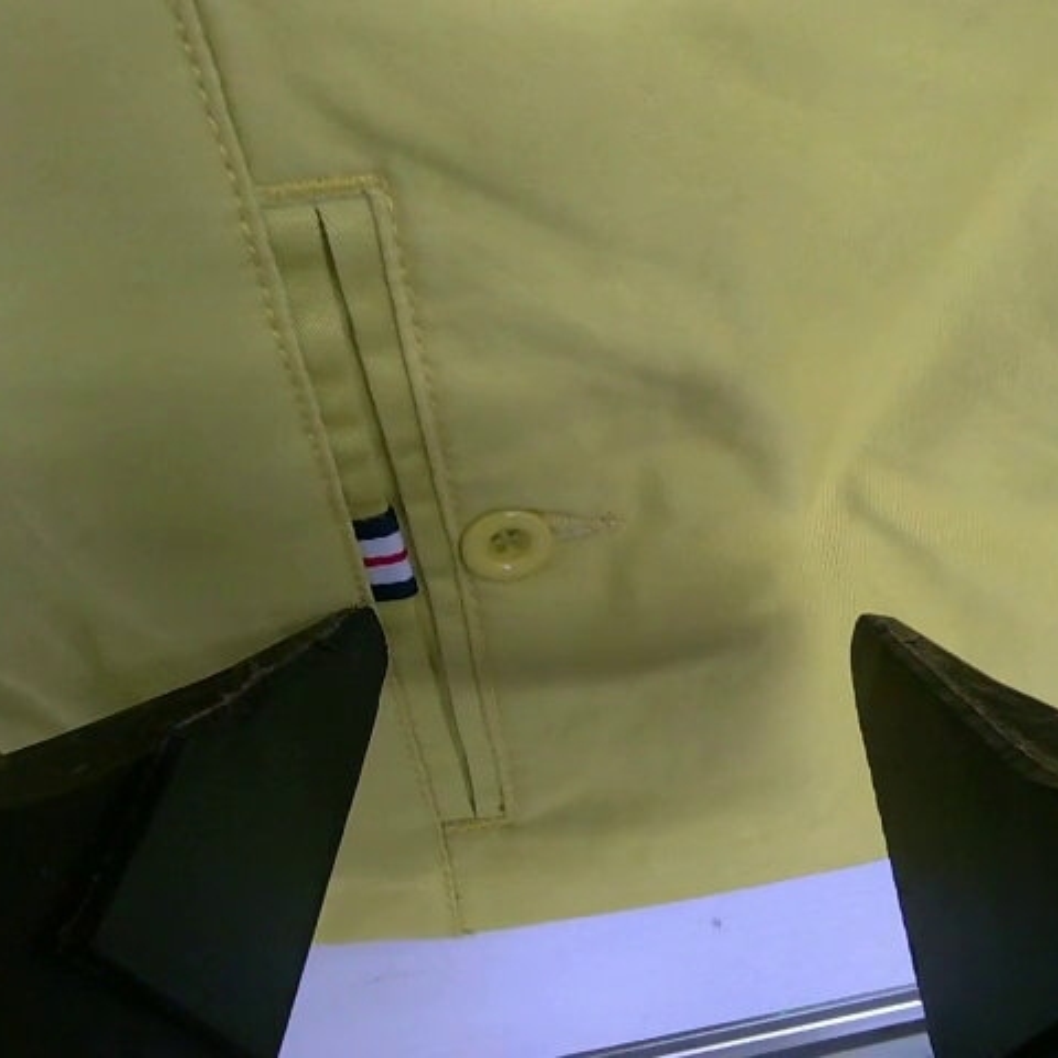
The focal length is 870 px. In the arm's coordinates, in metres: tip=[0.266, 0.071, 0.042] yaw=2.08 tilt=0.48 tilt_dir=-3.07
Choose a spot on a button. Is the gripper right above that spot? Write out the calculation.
Button: pixel (503, 541)
Spot straight below the gripper: (602, 600)
Gap right in the image ≈ -0.017 m
Gap up in the image ≈ 0.014 m
Image right, in the arm's axes = (cos(yaw), sin(yaw)) = (cos(2.08), sin(2.08)) = (-0.487, 0.873)
Image up, in the arm's axes = (-sin(yaw), cos(yaw)) = (-0.873, -0.487)
Move = gap right * image right + gap up * image up = -0.017 * (-0.487, 0.873) + 0.014 * (-0.873, -0.487) = (-0.004, -0.022) m
Goal = tip + move = (0.266, 0.071) + (-0.004, -0.022) = (0.262, 0.049) m
Distance to move = sqrt((-0.004)^2 + (-0.022)^2) = 0.022 m
Lined up (within 0.02 m)? 0.022 >= 0.02, so no
